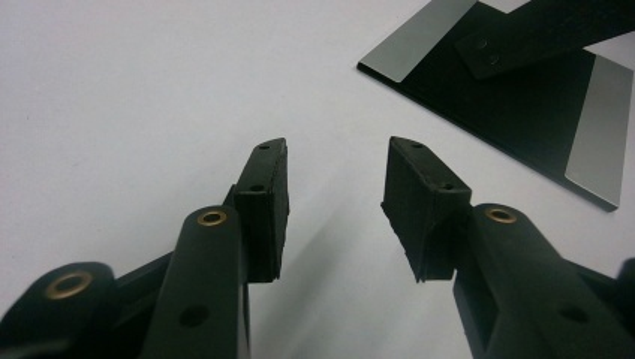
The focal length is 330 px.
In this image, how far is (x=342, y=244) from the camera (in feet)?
0.439

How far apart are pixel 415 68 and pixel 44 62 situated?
20.5cm

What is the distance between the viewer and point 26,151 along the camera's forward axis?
0.133m

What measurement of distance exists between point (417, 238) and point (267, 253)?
1.57 inches

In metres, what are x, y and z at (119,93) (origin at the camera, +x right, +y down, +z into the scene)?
(-0.098, -0.043, 0.160)

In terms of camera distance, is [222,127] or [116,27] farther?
[116,27]

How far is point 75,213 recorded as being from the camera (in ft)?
0.402

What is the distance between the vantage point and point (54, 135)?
14.0cm

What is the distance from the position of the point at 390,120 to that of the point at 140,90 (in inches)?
5.18

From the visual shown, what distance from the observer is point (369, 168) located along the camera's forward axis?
0.159m

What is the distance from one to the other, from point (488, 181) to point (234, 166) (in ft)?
0.419

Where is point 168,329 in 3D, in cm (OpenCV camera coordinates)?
(-2.3, 2.3, 4.9)

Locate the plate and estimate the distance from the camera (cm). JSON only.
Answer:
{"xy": [524, 105], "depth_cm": 20.1}

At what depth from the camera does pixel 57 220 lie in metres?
0.120

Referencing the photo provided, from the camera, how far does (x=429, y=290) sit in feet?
0.421

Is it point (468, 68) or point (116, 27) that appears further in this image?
point (468, 68)

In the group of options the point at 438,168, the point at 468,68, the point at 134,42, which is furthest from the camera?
the point at 468,68

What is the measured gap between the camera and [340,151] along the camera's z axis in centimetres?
16.2
